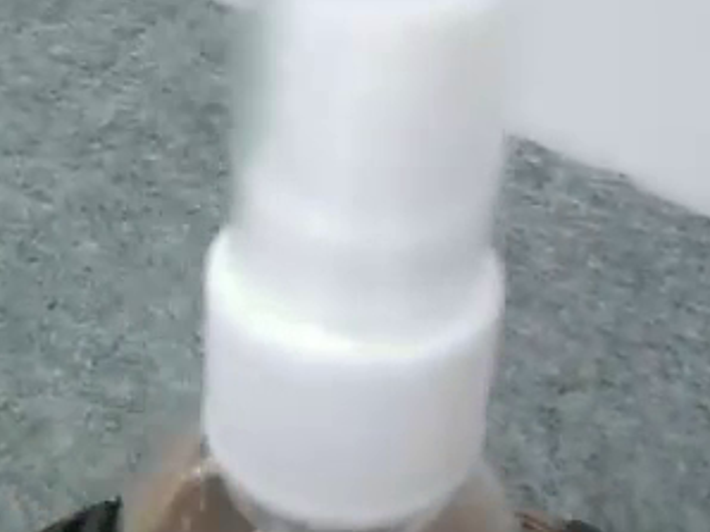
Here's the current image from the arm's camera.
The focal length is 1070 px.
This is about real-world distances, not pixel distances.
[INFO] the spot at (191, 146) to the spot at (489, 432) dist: 0.11 m.
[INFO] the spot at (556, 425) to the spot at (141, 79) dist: 0.14 m.
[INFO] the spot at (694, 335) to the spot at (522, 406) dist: 0.05 m.
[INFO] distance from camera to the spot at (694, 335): 0.25 m.
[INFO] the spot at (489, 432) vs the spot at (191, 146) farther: The spot at (191, 146).
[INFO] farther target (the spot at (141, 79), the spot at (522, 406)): The spot at (141, 79).
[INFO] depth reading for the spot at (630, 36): 0.26 m.
